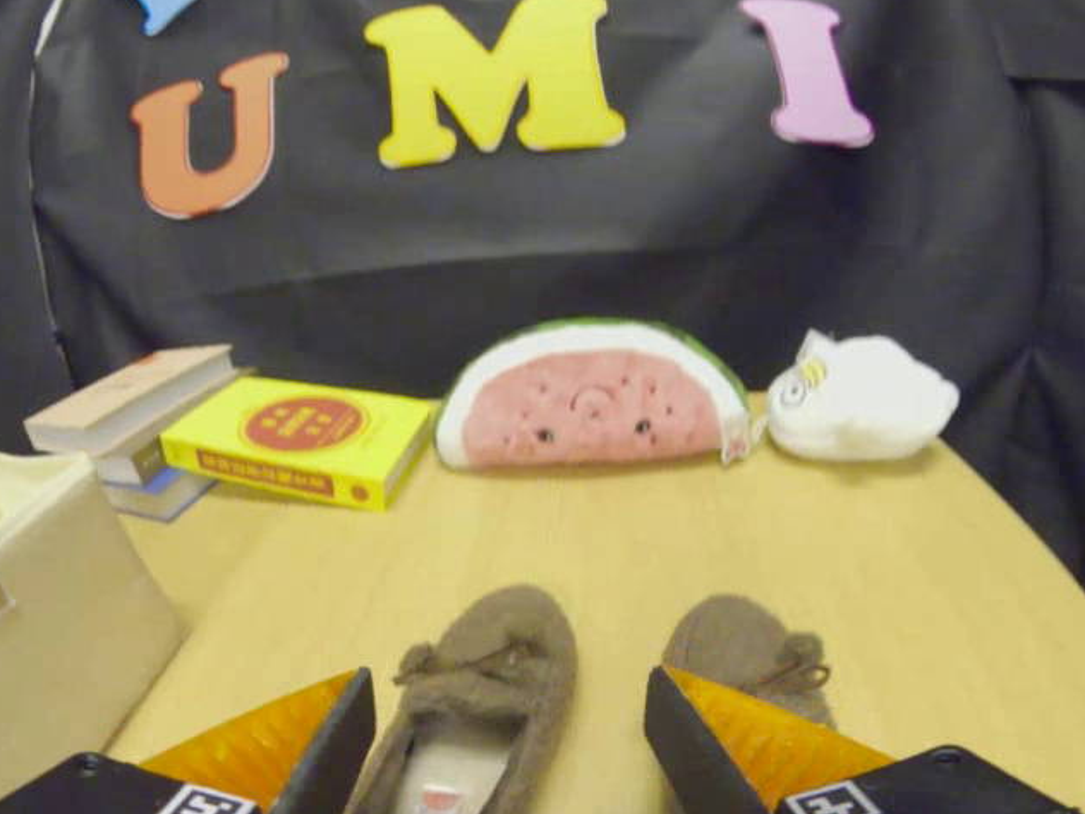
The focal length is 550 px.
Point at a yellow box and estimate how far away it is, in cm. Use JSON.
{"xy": [299, 440], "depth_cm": 51.6}
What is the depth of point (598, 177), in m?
0.683
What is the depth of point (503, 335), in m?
0.799
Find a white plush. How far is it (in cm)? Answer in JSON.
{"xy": [864, 400], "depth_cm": 43.2}
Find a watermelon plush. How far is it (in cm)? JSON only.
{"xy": [598, 388], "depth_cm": 48.7}
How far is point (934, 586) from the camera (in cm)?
29.6
